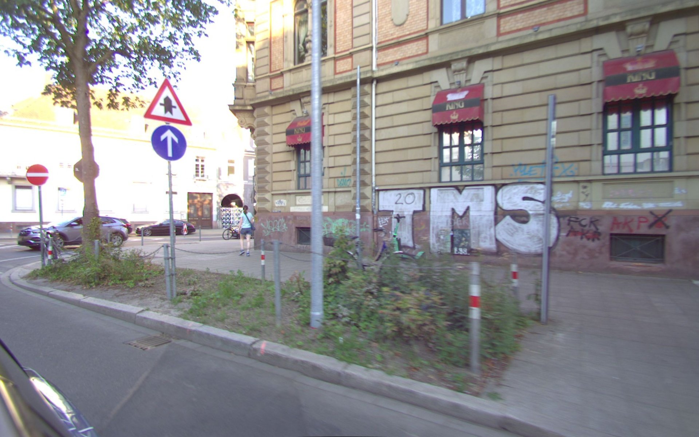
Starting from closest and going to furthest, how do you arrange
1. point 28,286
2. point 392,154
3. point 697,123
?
1. point 697,123
2. point 28,286
3. point 392,154

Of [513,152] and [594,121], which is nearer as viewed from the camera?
[594,121]

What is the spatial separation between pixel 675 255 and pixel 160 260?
41.0 feet

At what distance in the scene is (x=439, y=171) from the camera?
373 inches

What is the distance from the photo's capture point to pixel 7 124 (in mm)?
27940

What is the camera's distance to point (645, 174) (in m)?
7.13

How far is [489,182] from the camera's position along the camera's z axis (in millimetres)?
8665

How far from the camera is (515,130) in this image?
8474 mm

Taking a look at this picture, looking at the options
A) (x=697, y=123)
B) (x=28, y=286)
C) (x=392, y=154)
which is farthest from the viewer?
(x=392, y=154)

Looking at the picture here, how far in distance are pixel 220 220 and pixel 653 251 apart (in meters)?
36.2

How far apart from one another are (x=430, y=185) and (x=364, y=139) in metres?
2.39

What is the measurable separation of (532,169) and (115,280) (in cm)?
923

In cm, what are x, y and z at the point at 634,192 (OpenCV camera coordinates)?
(584, -49, 730)

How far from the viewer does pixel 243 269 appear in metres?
8.91

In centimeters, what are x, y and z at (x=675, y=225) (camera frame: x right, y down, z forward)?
(629, 15, 690)

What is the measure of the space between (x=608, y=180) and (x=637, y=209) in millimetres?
759

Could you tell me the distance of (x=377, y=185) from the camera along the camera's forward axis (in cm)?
1033

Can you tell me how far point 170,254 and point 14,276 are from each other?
13.7ft

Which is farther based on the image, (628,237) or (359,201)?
(359,201)

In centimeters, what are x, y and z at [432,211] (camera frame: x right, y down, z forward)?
(229, -14, 941)

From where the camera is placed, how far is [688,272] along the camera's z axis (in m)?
6.79

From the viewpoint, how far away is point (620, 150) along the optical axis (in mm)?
7500
